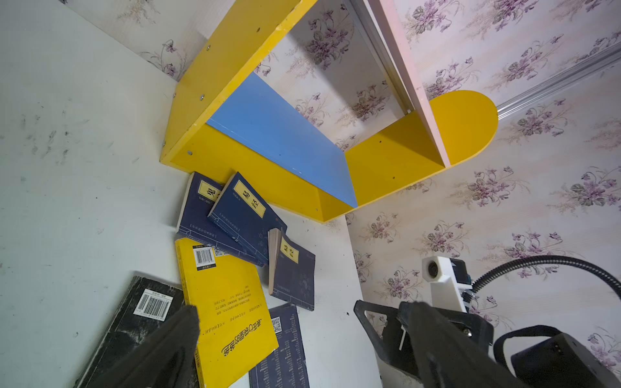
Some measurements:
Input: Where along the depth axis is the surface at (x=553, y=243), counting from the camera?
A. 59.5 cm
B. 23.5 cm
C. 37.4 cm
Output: A
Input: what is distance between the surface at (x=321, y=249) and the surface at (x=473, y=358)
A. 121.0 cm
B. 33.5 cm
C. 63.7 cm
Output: C
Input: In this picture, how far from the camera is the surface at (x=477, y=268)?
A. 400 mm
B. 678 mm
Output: B
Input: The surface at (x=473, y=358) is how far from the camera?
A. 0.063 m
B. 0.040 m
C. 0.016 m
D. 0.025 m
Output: A
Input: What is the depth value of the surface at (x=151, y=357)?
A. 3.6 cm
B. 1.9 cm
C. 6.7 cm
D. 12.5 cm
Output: C
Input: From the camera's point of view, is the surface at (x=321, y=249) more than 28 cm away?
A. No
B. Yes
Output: B
